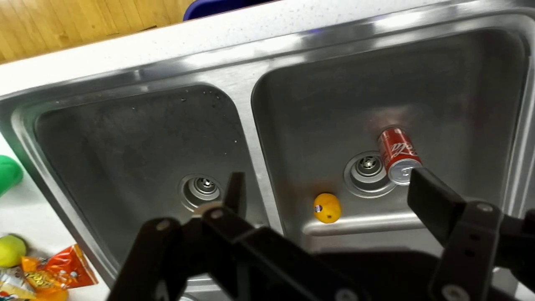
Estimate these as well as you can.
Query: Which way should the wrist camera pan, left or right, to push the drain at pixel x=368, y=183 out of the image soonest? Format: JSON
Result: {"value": "left"}
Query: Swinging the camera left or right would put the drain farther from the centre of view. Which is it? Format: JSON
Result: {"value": "left"}
